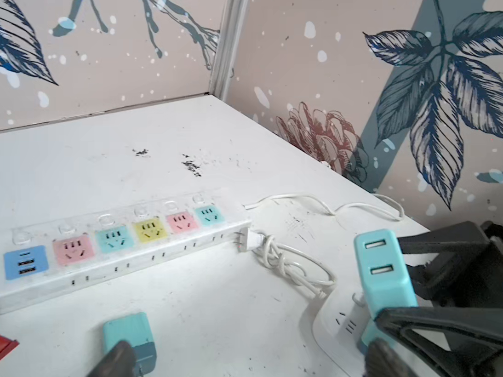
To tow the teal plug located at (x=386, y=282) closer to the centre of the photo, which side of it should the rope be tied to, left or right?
left
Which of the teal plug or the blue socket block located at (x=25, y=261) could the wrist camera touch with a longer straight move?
the blue socket block
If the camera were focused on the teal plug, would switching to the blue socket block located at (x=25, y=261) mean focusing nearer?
no
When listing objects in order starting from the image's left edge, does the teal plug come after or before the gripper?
after
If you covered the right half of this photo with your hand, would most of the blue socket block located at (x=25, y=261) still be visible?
yes
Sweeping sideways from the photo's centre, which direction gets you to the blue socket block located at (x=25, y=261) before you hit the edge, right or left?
left
